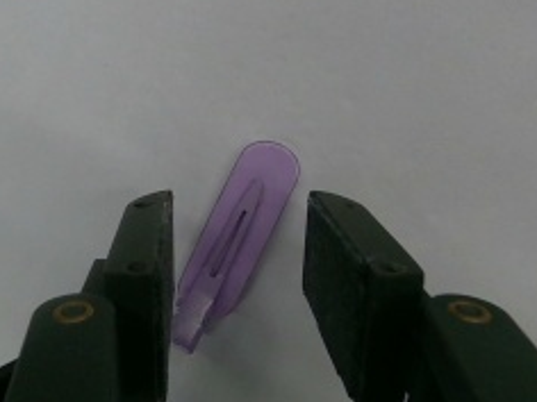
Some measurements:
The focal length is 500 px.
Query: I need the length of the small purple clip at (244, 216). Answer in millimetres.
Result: About 54 millimetres, I think.
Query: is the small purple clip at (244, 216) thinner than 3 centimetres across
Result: yes
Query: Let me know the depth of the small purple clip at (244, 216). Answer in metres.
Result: The small purple clip at (244, 216) sits about 0.119 metres away.
